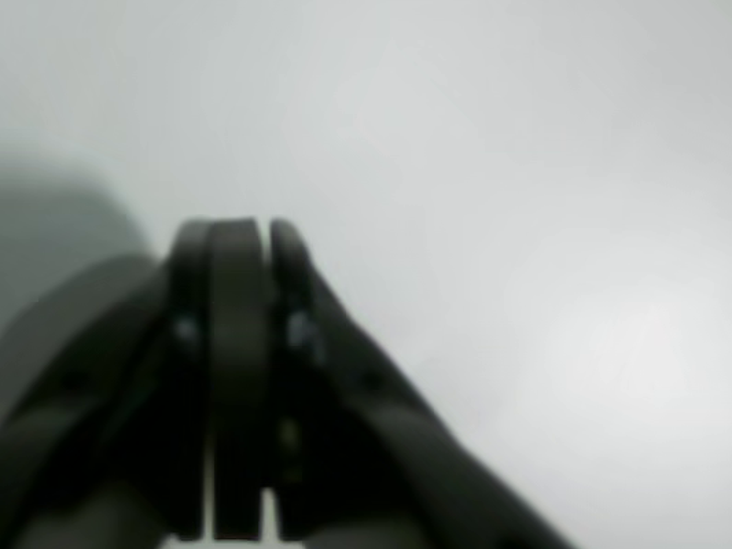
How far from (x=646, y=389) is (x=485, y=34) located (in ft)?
0.244

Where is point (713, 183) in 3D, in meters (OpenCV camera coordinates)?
(0.066, -0.018, 0.159)

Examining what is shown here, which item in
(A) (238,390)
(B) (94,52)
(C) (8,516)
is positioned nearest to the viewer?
(C) (8,516)

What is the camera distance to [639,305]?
0.155 meters

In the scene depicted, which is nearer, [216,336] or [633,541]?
[216,336]

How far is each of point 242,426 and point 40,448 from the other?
0.027 meters

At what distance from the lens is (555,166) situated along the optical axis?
0.489 feet

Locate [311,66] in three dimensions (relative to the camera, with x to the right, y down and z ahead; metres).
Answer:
(-0.010, -0.037, 0.135)

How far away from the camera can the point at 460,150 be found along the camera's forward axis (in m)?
0.143

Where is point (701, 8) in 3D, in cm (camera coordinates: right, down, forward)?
(6.3, -5.1, 15.7)

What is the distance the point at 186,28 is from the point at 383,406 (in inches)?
3.19

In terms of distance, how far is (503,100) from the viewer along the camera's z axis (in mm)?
146

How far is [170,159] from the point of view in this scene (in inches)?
5.04

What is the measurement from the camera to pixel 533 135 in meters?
0.147

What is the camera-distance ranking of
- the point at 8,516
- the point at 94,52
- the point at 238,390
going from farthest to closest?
1. the point at 94,52
2. the point at 238,390
3. the point at 8,516

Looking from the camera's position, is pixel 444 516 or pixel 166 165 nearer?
pixel 444 516

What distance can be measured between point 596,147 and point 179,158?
0.079m

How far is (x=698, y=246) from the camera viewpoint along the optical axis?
158 millimetres

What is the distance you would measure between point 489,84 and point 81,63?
0.074 m

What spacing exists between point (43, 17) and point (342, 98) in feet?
0.179

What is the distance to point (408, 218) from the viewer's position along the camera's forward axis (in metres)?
0.141

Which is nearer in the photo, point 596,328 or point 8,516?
point 8,516

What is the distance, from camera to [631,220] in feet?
0.505
